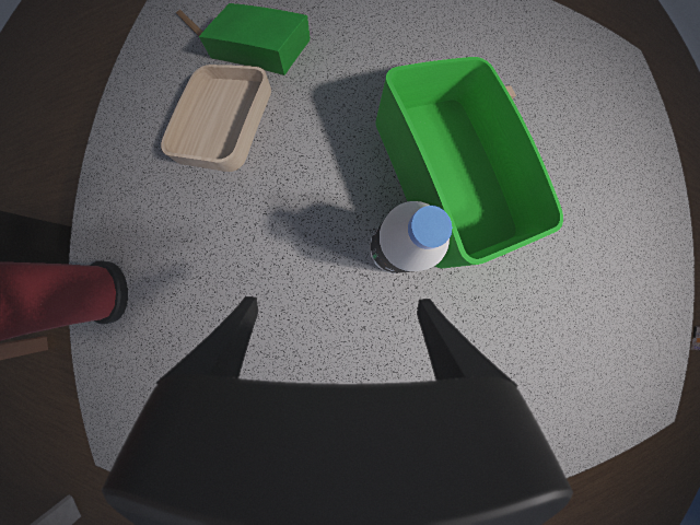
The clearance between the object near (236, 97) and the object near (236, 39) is 1.9 centimeters.
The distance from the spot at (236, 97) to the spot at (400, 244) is 31.5 centimeters.
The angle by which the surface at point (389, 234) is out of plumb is 30 degrees.
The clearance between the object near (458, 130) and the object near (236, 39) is 14.7 centimeters.
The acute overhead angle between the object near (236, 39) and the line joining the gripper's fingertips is 23 degrees.
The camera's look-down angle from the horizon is 86 degrees.
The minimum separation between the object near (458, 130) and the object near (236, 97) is 14.9 centimeters.
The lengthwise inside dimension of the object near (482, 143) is 20.7 centimeters.
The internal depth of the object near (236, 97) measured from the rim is 3.0 centimeters.
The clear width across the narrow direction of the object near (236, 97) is 10.8 centimeters.
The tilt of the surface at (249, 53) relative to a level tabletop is 90 degrees.
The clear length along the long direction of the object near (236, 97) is 13.6 centimeters.
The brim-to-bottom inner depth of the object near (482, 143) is 9.4 centimeters.
